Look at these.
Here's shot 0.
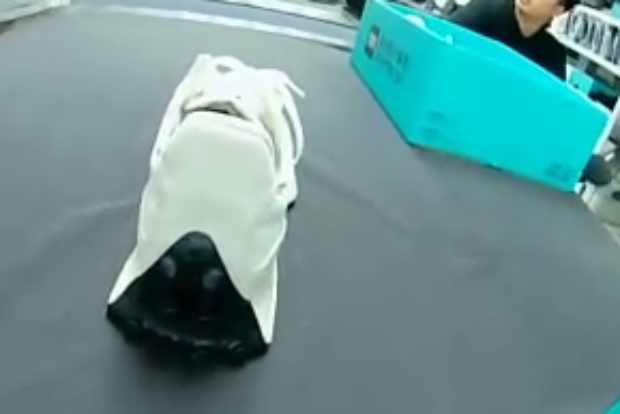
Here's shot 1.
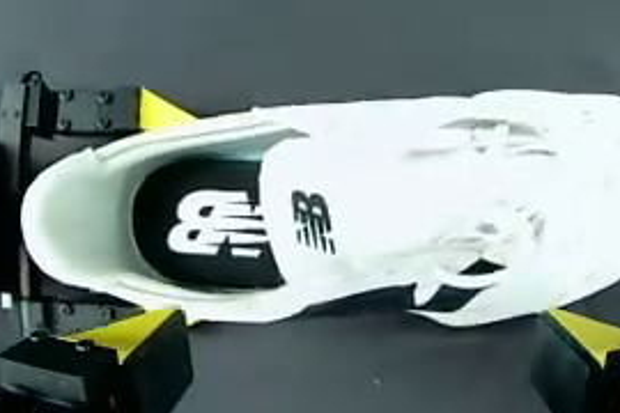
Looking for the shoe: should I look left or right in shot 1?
right

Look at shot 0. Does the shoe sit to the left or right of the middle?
left

